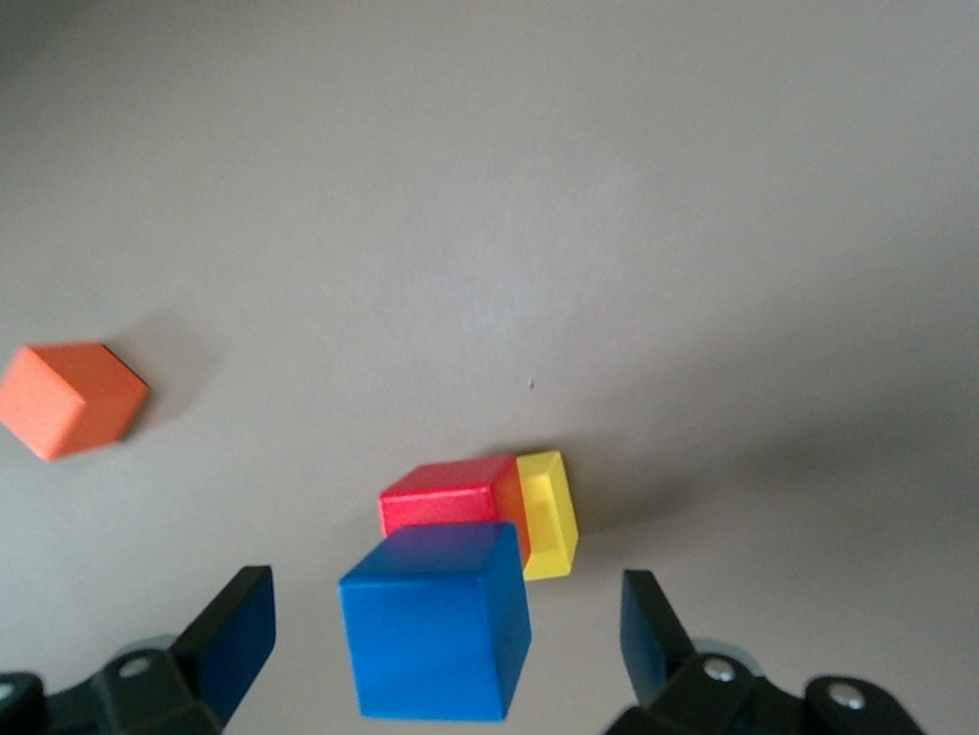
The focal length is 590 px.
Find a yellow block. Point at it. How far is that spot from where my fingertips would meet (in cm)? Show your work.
Where the fingertips would meet: at (454, 585), depth ≈ 16.4 cm
Yellow block: at (552, 524), depth ≈ 27.4 cm
Forward = object depth - fingertip depth = 27.4 - 16.4 = 11.0 cm
Right of the fingertips ≈ 3.8 cm
Down from the fingertips ≈ 1.2 cm
Distance = √(forward² + right² + down²) = √(11.0² + 3.8² + 1.2²) = 11.7 cm
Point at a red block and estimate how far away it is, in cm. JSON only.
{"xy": [470, 490], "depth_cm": 22.9}
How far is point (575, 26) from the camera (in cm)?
29.7
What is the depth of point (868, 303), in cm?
28.0
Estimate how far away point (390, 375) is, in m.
0.339
